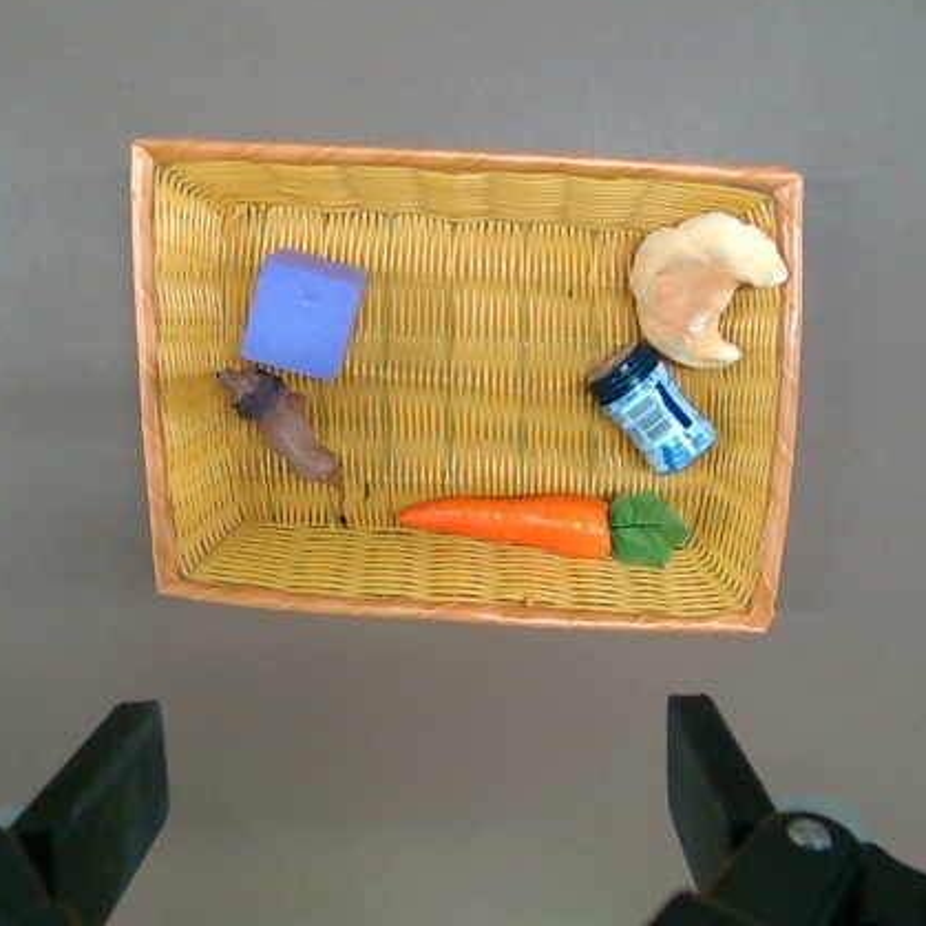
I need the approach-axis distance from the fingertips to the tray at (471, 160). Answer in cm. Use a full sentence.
Measured along the approach axis, the fingertips are short of the tray at (471, 160) by 34.5 centimeters.
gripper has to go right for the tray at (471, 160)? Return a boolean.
true
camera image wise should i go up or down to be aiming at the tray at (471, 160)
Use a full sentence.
In the camera picture, the jaws need to travel toward the tray at (471, 160) by going up.
